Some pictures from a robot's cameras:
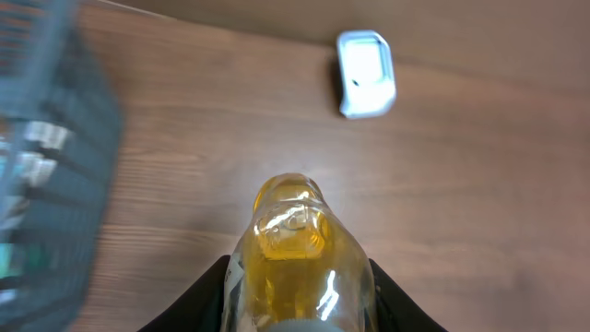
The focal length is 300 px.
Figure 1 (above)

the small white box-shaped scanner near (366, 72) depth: 517 millimeters
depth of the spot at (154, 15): 547 millimeters
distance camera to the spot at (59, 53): 256 millimeters
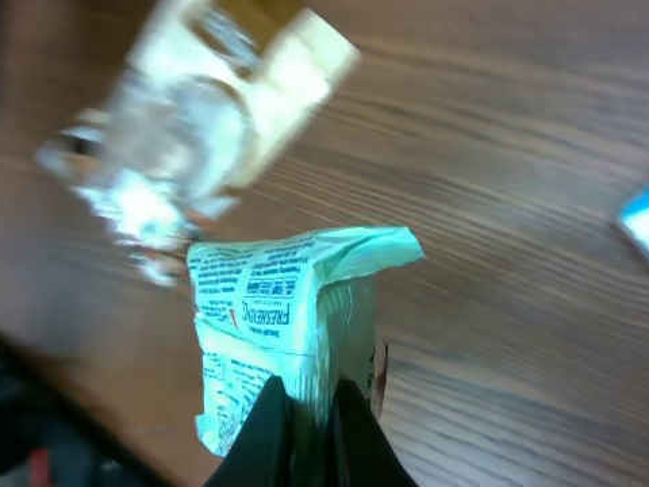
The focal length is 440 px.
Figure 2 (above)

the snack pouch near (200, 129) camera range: 307 millimeters
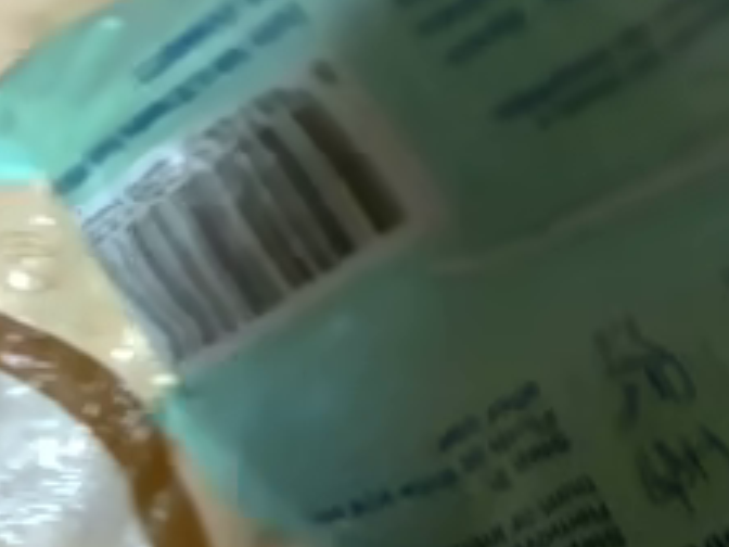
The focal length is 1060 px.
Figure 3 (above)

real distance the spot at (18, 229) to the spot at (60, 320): 10 millimeters
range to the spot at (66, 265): 109 millimeters
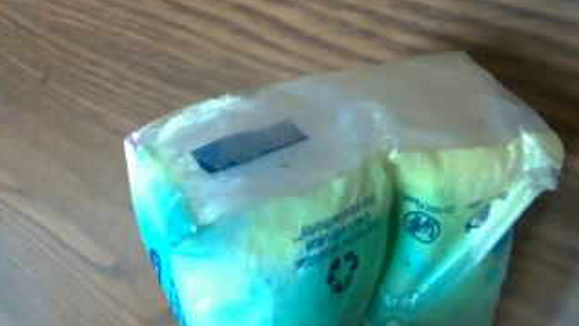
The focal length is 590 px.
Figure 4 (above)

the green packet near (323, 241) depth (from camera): 70 millimeters
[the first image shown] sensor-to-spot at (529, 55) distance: 629 millimeters
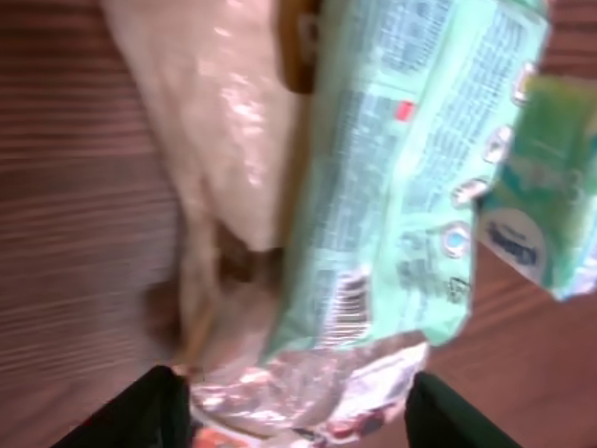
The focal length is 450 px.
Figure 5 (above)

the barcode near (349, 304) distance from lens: 138 millimeters
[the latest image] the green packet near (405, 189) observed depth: 134 millimeters
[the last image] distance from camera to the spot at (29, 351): 166 millimeters
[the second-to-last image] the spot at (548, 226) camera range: 108 millimeters
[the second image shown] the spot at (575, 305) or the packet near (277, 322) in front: the packet near (277, 322)
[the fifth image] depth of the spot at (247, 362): 154 millimeters
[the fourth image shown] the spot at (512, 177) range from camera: 81 millimeters
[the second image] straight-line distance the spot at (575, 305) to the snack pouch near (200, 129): 255 millimeters
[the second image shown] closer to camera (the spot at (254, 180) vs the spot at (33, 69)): the spot at (254, 180)
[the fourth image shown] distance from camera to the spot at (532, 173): 81 millimeters
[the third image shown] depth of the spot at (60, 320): 110 millimeters
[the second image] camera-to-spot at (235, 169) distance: 309 millimeters
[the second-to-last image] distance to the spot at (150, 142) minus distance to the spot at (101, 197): -157 millimeters
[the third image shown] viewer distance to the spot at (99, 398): 111 millimeters
